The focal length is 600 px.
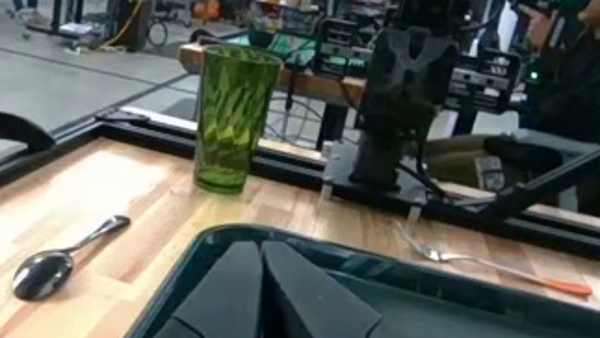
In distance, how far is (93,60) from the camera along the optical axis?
5.00 m

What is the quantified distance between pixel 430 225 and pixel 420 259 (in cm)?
10.3

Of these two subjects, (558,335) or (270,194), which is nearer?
(558,335)

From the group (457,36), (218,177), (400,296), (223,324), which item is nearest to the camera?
(223,324)

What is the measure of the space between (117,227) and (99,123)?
11.00 inches

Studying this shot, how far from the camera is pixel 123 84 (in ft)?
14.36

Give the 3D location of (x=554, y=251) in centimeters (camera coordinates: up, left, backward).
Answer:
(-9.6, -29.0, -74.5)

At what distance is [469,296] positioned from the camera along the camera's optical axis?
1.818ft

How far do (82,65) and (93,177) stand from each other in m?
4.46

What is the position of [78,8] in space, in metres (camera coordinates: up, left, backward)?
(1.542, 2.117, -5.506)

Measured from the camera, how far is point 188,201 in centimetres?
64.0

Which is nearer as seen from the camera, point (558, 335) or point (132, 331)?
point (132, 331)

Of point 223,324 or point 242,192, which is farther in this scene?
point 242,192

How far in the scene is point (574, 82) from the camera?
1857 mm

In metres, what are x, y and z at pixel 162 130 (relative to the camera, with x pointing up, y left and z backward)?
(0.054, 0.194, -0.826)

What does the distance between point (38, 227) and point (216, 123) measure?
0.24 meters

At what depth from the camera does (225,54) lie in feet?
2.12

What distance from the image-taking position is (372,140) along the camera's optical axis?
75.4 centimetres

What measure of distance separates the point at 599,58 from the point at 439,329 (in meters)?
1.58

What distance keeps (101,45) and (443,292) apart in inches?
215.50

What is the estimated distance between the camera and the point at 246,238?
54.5cm

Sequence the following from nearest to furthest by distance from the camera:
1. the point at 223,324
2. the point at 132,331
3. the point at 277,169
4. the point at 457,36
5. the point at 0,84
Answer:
the point at 223,324 → the point at 132,331 → the point at 457,36 → the point at 277,169 → the point at 0,84

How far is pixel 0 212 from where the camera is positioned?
0.51 metres
